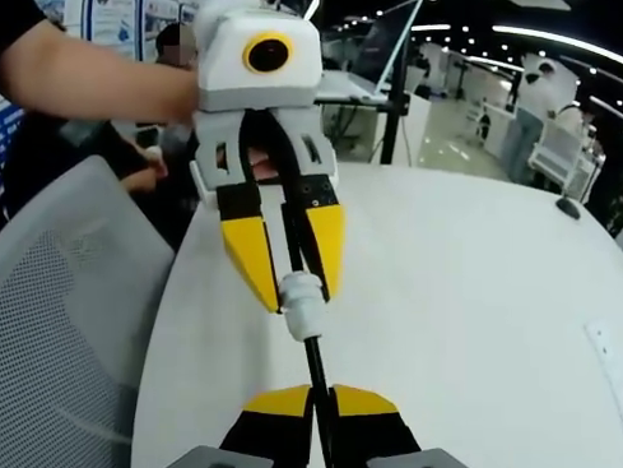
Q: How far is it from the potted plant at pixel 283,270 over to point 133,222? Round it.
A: Not in the image
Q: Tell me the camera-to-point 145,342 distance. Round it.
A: 23 cm
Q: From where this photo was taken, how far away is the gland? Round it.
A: 12 cm
